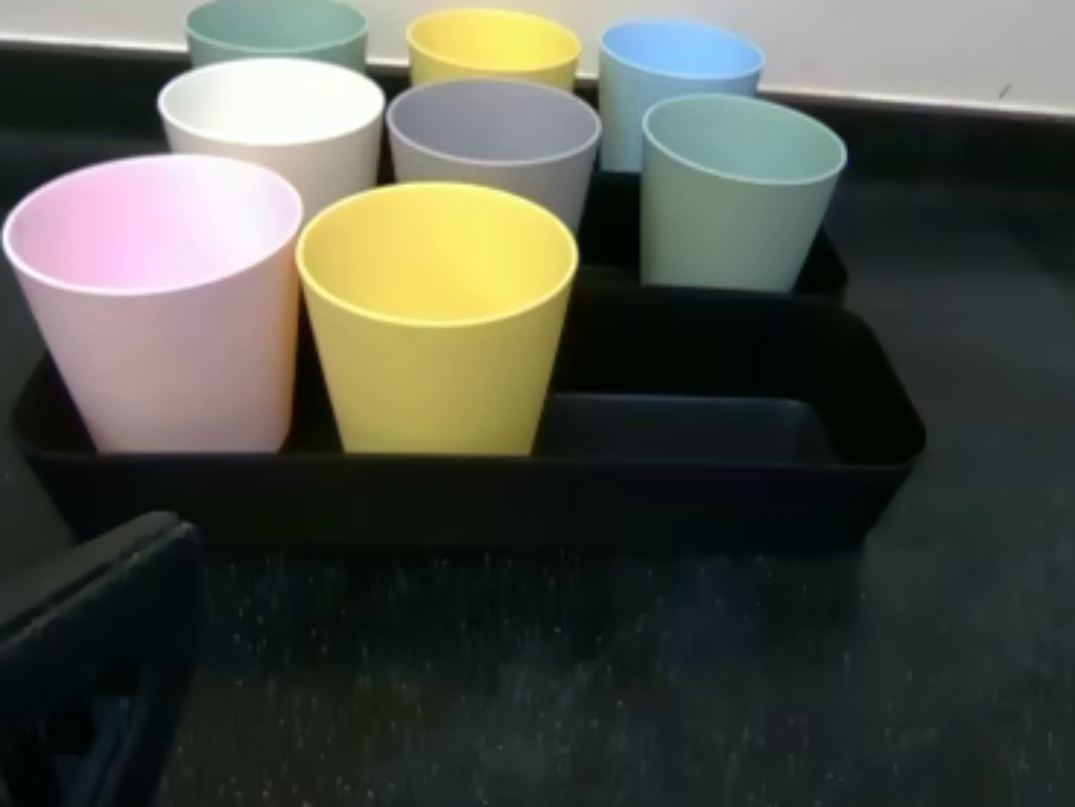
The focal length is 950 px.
Of the black tray at [731, 428] and the pink cup at [147, 244], the camera is farther from the black tray.
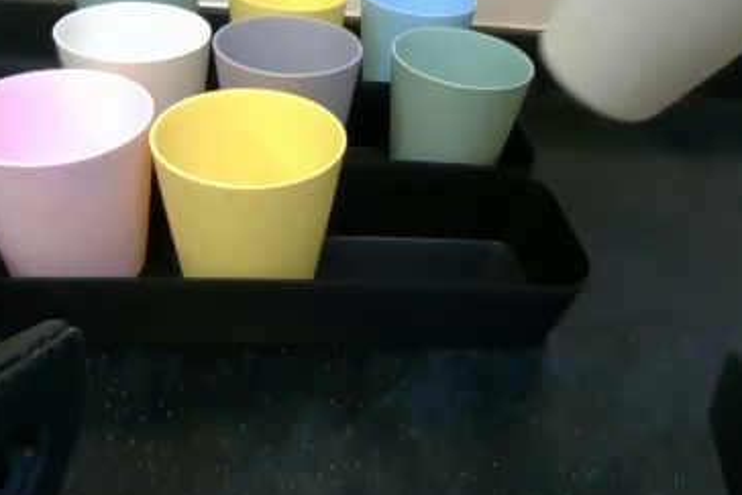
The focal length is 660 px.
Of the pink cup at [45, 131] and the black tray at [453, 259], the camera is farther from the black tray.
